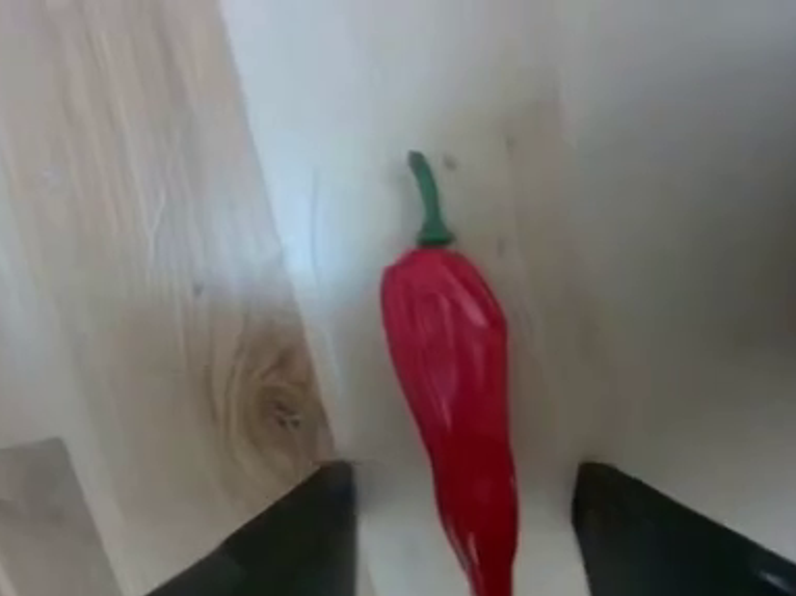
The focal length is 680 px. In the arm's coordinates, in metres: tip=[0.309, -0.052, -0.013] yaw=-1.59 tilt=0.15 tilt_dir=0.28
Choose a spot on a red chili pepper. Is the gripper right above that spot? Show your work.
Red chili pepper: pixel (452, 424)
Going straight down, the gripper lands at: (470, 498)
Gap right in the picture ~ -0.003 m
Gap up in the picture ~ 0.016 m
Picture right, in the arm's axes = (cos(yaw), sin(yaw)) = (cos(-1.59), sin(-1.59)) = (-0.019, -1.000)
Picture up, in the arm's axes = (-sin(yaw), cos(yaw)) = (1.000, -0.019)
Move = gap right * picture right + gap up * picture up = -0.003 * (-0.019, -1.000) + 0.016 * (1.000, -0.019) = (0.016, 0.003) m
New position = tip + move = (0.309, -0.052) + (0.016, 0.003) = (0.325, -0.049) m
Distance to move = sqrt(0.016**2 + 0.003**2) = 0.016 m
Lined up (within 0.02 m)? 0.016 < 0.02, so yes
